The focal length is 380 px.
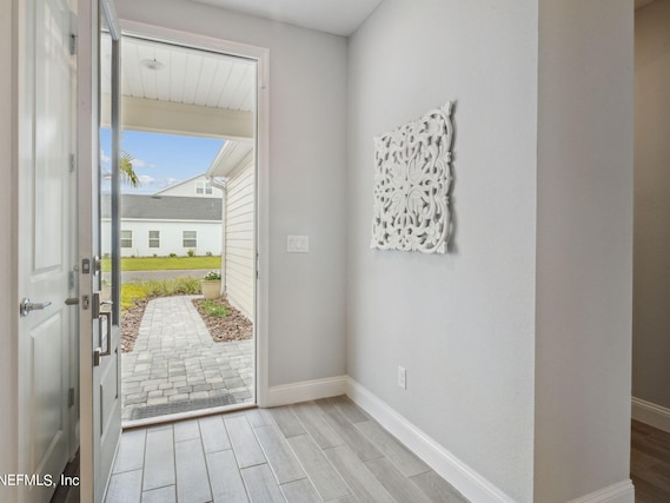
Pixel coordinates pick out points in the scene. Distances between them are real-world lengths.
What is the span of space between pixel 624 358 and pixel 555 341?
17.8 inches

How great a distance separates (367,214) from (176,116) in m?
3.12

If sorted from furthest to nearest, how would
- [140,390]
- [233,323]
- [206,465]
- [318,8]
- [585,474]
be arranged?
1. [233,323]
2. [140,390]
3. [318,8]
4. [206,465]
5. [585,474]

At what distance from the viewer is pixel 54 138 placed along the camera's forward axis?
179 centimetres

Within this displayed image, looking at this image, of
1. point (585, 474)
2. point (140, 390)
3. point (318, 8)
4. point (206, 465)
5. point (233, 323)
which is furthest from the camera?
point (233, 323)

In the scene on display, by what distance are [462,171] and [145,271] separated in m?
7.51

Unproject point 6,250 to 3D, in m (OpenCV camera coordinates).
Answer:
(-1.04, 0.00, 1.18)

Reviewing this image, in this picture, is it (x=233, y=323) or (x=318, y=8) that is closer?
(x=318, y=8)

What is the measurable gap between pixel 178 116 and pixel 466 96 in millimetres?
3804

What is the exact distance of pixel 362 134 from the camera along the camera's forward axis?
9.17 ft

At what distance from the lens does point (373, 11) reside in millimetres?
2632

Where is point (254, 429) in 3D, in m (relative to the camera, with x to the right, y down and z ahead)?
(-0.51, 1.14, 2.43)

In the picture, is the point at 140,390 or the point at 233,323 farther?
the point at 233,323

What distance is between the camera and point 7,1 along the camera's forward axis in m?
1.16

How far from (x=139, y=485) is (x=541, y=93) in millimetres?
2493

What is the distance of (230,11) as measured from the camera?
261 centimetres

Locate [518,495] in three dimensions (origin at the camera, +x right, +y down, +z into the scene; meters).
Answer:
(0.74, 0.98, 1.56)

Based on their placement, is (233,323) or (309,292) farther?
(233,323)

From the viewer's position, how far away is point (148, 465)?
6.60ft

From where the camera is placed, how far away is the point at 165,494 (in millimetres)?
1781

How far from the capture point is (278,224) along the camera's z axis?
2.78m

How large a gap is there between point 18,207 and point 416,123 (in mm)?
1861

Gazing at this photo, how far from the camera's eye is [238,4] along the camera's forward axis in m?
2.54
